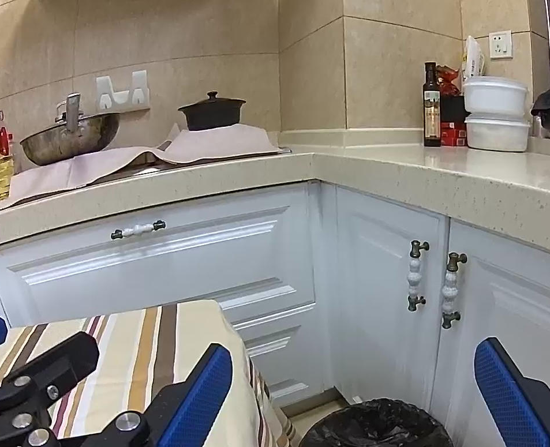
Operator: How far back from the lens is the black pot (cm)? A rough figure will do. Tell me briefly. Write "not visible" for anything that's not in the picture.
Robot: Estimated at 94 cm.
Operator: How much is the distance from the beige counter located at (463, 177) to the point at (62, 318) (cm)? A rough figure will do. Tell me briefly. Write "not visible" for anything that's not in the picture.
Robot: Roughly 81 cm.
Operator: Give a pixel on the wok, and its distance along the optical axis in cm. Write "not visible" for anything that's not in the picture.
Robot: (71, 136), 77 cm
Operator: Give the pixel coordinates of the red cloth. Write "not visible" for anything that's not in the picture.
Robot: not visible
